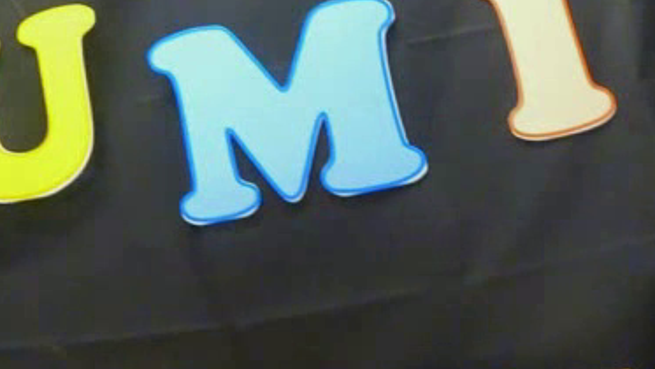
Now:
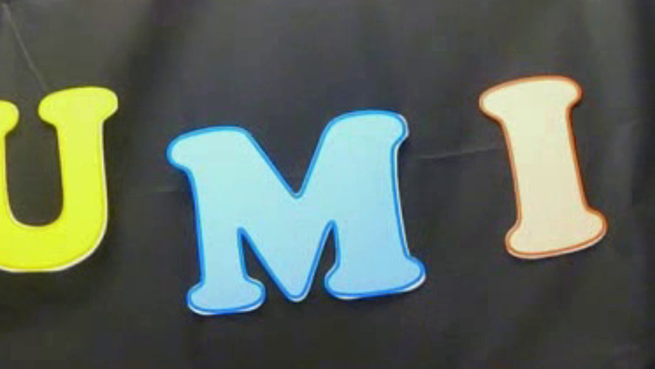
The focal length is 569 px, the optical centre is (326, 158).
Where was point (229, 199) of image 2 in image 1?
[214, 99]
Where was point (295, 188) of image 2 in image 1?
[282, 82]
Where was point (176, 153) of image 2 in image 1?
[157, 58]
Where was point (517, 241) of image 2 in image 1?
[521, 123]
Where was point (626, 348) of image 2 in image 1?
[651, 237]
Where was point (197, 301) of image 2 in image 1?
[191, 211]
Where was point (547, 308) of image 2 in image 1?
[561, 194]
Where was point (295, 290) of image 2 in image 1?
[292, 190]
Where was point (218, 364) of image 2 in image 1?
[219, 278]
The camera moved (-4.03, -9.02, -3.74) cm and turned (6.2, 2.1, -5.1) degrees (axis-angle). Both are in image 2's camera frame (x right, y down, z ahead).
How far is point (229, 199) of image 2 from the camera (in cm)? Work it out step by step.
Same point in image 1: (214, 99)
Lens distortion: too large to triangulate
Depth ≈ 84.3 cm
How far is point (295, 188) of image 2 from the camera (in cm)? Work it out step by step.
Same point in image 1: (282, 82)
Lens distortion: too large to triangulate
Depth ≈ 84.7 cm
